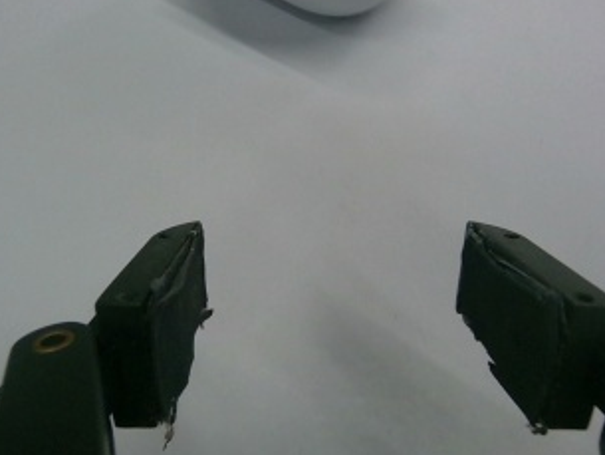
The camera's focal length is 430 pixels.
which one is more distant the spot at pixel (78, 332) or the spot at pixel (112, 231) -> the spot at pixel (112, 231)
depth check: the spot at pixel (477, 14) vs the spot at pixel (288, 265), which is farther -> the spot at pixel (477, 14)
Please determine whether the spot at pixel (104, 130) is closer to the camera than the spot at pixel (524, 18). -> yep
